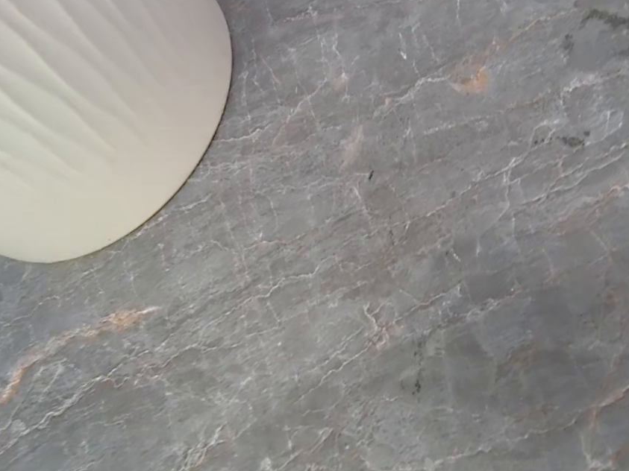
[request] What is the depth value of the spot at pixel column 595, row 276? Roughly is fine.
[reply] About 22 centimetres
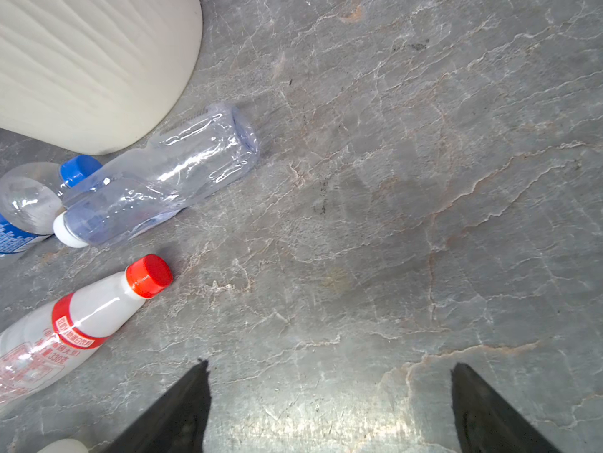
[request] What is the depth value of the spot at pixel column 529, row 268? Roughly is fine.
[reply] About 16 centimetres
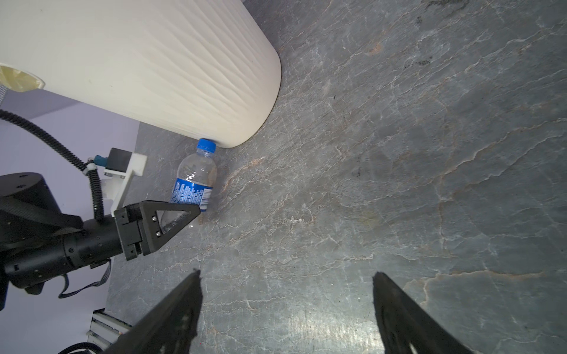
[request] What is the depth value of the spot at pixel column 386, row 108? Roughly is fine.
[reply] About 25 centimetres
